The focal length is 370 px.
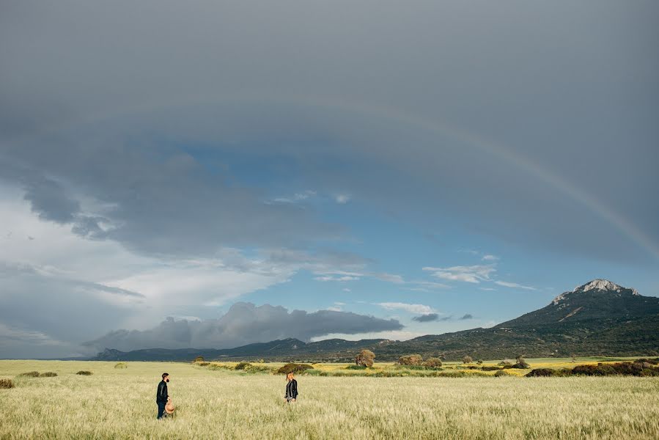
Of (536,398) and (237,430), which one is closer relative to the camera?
(237,430)

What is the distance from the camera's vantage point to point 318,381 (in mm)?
39000

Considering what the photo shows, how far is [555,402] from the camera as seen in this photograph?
1723 cm

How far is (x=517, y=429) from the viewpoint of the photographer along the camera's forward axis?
10.2 m

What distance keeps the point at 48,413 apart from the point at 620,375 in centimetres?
5202

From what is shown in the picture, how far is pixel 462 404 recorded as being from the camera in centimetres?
1714

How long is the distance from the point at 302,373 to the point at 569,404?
51.8m

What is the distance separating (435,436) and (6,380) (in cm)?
3736

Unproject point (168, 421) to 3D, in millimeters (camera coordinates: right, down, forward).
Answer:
(-5670, 7107, 13117)

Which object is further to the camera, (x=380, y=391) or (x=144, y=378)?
(x=144, y=378)

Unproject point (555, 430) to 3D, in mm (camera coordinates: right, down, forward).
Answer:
(6521, 6066, 10727)

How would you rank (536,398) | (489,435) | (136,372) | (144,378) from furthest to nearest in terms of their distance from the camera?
(136,372) → (144,378) → (536,398) → (489,435)

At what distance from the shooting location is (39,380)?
3859 cm

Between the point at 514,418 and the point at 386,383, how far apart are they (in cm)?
2476

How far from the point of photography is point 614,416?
12172mm

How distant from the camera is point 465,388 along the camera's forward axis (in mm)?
29406

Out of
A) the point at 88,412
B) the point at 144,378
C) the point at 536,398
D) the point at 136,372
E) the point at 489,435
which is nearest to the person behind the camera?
the point at 489,435

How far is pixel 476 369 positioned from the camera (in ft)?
207

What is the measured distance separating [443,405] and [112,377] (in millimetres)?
45988

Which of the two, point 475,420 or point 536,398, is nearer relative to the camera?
point 475,420

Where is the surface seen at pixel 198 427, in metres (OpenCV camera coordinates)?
(-4.12, 6.50, 11.65)

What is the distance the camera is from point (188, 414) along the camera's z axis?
15211 millimetres

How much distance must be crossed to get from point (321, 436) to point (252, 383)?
96.3ft
